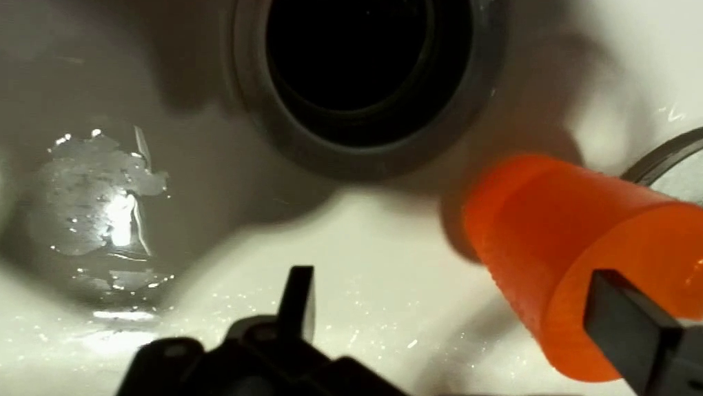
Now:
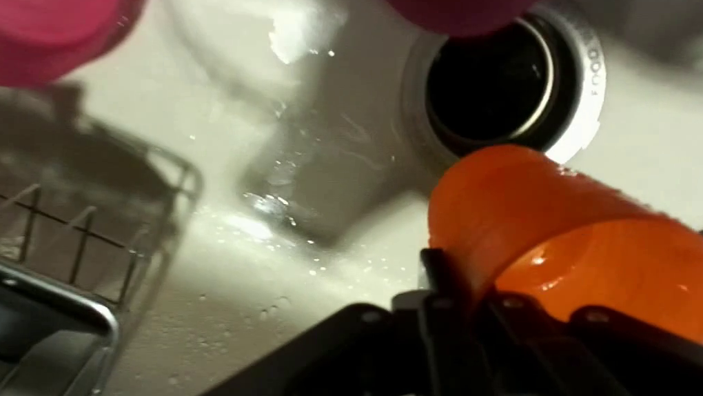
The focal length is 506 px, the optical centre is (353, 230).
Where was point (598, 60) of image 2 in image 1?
out of view
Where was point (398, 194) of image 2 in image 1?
[270, 216]
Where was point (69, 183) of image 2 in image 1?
out of view
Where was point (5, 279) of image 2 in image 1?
out of view
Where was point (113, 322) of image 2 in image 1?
out of view
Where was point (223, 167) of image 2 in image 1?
out of view
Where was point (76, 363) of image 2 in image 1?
out of view
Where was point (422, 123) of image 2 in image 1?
[277, 110]
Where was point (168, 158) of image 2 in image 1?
out of view
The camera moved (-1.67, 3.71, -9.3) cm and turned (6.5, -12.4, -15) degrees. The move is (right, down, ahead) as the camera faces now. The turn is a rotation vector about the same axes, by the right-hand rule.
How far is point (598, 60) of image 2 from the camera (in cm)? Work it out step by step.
Same point in image 1: out of view, so can't triangulate
Estimated depth ~ 27.4 cm
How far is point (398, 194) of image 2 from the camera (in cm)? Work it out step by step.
Same point in image 1: (270, 216)
Lens distortion: small
Without the rotation = (270, 216) rotated by (-6.5, 12.4, 15) degrees = (378, 266)
Disparity in y = 266 - 194 = 72 px
Pixels from centre = 266 - 230 = 36 px
Depth = (focal length * move down - pixels from centre * move ahead) / disparity = (506 * 3.71 - 36 * (-9.3)) / 72 = (1877.26 - (-334.8)) / 72 = 2212.06 / 72 = 30.7 cm
